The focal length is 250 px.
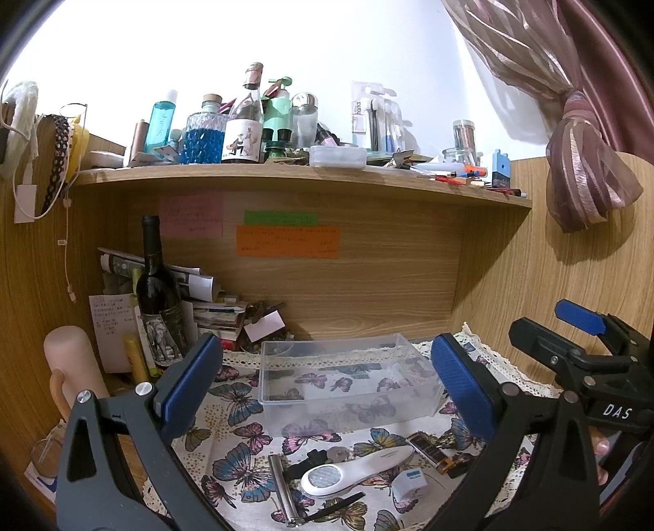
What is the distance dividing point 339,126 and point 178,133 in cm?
33.1

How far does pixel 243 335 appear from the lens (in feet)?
1.451

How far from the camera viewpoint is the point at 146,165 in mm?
251

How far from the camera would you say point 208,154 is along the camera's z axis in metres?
0.274

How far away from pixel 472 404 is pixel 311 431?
28.8cm

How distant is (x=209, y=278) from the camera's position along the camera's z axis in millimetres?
366

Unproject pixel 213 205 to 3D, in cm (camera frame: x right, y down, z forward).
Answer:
(-22.4, -11.6, 45.3)

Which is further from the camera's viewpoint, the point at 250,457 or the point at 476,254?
the point at 476,254

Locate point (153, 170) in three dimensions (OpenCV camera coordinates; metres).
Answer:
(-0.207, -0.112, 0.232)

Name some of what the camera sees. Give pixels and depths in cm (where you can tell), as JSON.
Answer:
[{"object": "clear plastic box", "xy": [348, 380]}, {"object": "butterfly-print cloth", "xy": [241, 413], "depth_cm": 30.9}, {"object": "dark wine bottle", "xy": [157, 294], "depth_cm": 29.1}, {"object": "silver metal bar", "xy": [282, 490]}, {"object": "thin black stick", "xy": [335, 507]}, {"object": "small white cube", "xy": [410, 483]}]

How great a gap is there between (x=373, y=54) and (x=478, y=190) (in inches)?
17.39

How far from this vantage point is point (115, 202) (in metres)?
0.355

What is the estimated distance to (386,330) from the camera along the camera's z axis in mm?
578

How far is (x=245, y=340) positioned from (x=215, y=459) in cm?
24.9

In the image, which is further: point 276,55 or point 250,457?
point 276,55

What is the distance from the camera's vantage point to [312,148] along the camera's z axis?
9.85 inches

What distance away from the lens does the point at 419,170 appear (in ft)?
1.023
